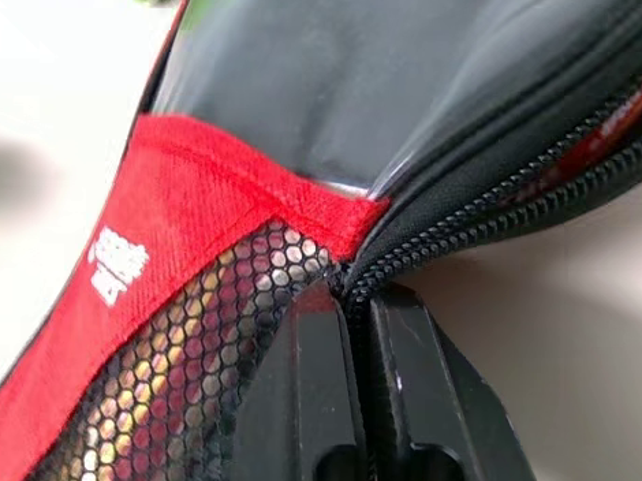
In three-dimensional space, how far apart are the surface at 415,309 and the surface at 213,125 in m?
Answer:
0.074 m
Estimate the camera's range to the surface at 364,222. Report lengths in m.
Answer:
0.091 m
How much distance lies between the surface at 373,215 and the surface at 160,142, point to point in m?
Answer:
0.064 m
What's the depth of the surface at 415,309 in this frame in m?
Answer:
0.081 m
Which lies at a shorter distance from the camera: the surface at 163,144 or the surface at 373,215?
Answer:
The surface at 373,215
